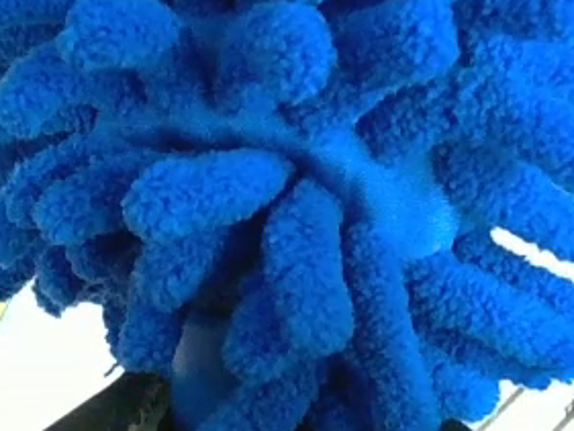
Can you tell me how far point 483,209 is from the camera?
95 mm

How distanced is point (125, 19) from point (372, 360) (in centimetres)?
4.6

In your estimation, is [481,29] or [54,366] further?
[54,366]

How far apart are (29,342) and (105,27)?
0.365 metres

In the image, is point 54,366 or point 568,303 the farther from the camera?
point 54,366

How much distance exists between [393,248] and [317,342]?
1.6cm

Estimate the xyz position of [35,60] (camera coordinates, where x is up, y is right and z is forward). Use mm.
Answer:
(18, -29, 94)

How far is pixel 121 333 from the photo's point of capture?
10.4cm

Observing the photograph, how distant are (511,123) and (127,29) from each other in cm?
4.3

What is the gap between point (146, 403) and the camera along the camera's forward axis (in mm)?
102

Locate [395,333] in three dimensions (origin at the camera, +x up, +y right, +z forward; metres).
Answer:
(-0.014, 0.012, 0.091)

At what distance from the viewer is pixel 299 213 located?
90mm

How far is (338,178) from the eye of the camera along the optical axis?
92 millimetres

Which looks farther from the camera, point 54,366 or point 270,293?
point 54,366

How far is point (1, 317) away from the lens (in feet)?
1.336

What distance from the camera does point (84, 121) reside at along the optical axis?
0.321 ft

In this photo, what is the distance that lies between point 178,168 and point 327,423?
0.036 metres

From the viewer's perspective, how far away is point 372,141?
92 millimetres

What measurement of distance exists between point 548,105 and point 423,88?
0.014m

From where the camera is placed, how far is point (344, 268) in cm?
9.2

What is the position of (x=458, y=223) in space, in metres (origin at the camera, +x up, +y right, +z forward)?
(-0.001, 0.021, 0.099)
